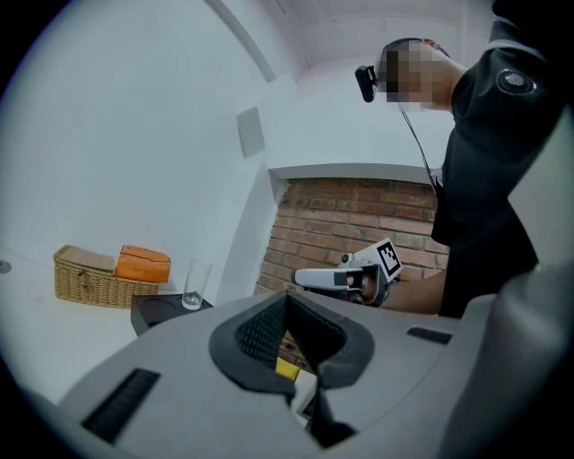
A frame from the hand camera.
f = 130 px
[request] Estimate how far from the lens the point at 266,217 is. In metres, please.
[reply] 0.650 metres
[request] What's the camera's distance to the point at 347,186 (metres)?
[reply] 0.570 metres
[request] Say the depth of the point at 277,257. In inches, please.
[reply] 24.2 inches
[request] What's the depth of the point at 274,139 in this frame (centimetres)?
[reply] 57.0 centimetres
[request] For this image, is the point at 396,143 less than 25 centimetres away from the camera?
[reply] no
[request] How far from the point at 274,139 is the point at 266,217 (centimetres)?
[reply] 37.9 centimetres
